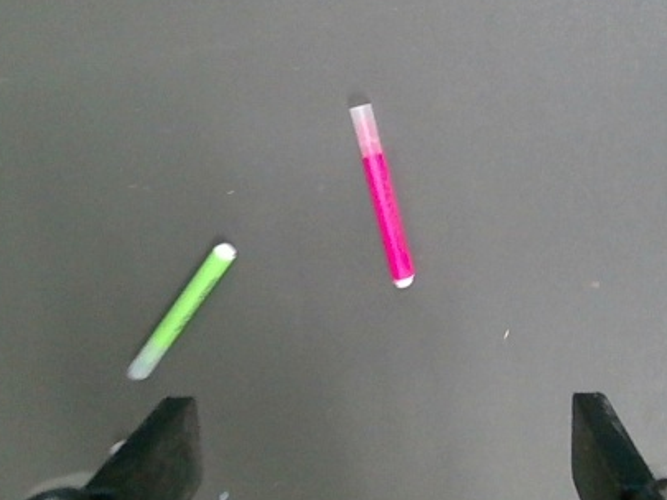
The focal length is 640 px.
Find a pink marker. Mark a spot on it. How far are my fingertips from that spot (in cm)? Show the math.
Where the fingertips would meet: at (388, 437), depth: about 16.4 cm
Pink marker: at (381, 185), depth: about 45.2 cm
Ahead = object depth - fingertip depth = 45.2 - 16.4 = 28.8 cm
Right of the fingertips: about -2.3 cm
Down from the fingertips: about -7.0 cm
Total distance = sqrt(ahead^2 + right^2 + down^2) = sqrt(28.8^2 + (-2.3)^2 + (-7.0)^2) = 29.7 cm
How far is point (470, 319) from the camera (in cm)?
47.0
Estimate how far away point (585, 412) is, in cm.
14.0
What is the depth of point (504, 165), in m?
0.446
